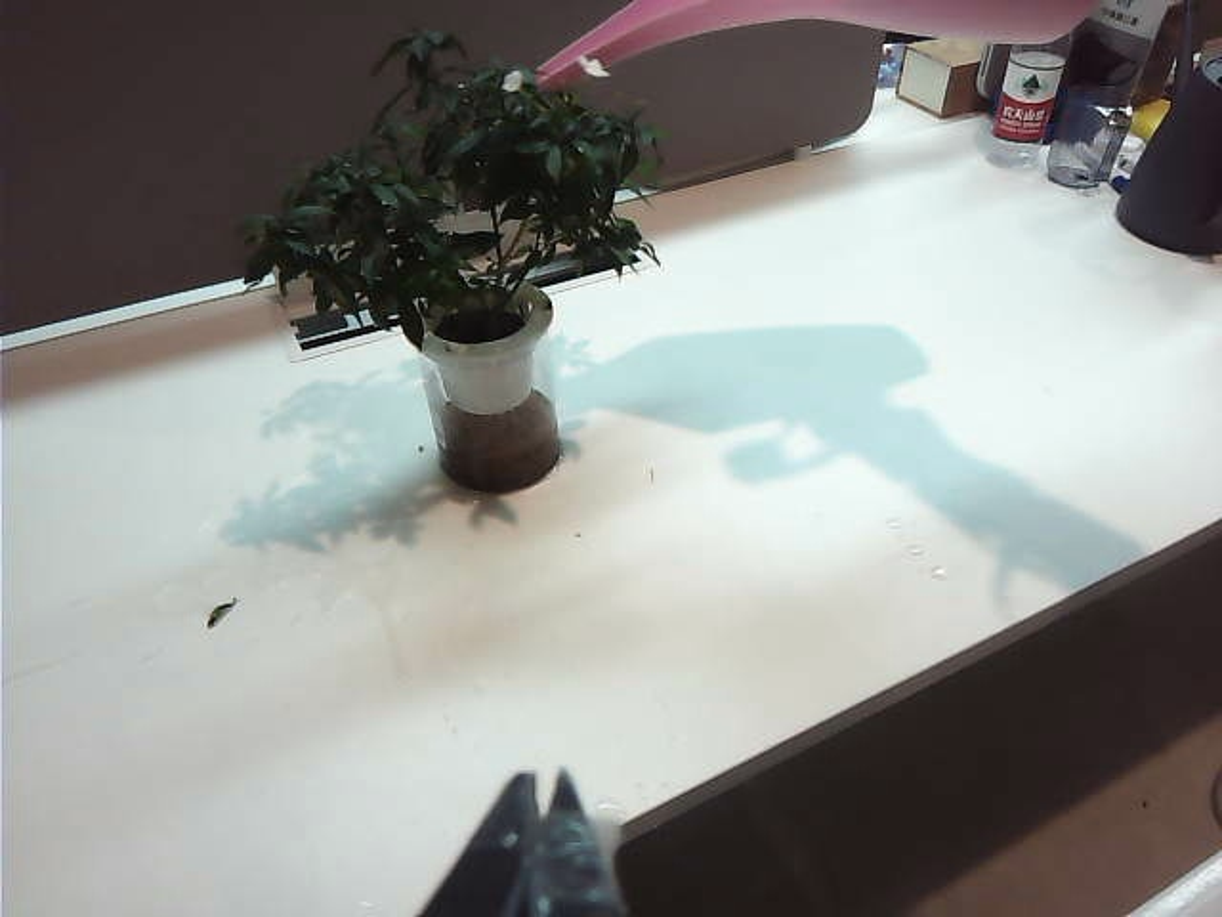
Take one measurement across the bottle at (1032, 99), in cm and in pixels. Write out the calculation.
Physical size ≈ 6.5 cm
Endpoints: (1001, 92), (1053, 105)
Size in pixels = √((1053 − 1001)² + (105 − 92)²) = 54 px
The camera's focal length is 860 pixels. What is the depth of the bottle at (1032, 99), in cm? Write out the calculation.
Depth = focal length × physical size / size in pixels = 860 × 6.5 / 54 = 103.5 cm
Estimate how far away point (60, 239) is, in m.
0.812
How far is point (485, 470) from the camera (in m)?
0.692
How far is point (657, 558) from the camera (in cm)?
64.4
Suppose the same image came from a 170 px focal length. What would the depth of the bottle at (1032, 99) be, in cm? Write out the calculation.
Depth = focal length × physical size / size in pixels = 170 × 6.5 / 54 = 20.5 cm
